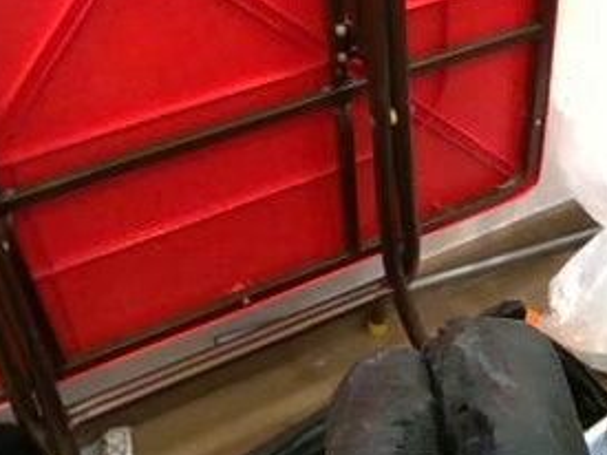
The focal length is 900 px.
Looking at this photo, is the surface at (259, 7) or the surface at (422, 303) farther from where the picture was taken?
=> The surface at (422, 303).
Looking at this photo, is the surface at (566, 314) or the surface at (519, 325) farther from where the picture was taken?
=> The surface at (566, 314).
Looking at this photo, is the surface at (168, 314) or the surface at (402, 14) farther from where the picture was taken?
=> The surface at (168, 314).
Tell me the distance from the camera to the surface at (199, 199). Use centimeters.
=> 87.7 centimeters.
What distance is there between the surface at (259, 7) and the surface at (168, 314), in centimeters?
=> 33.6 centimeters.
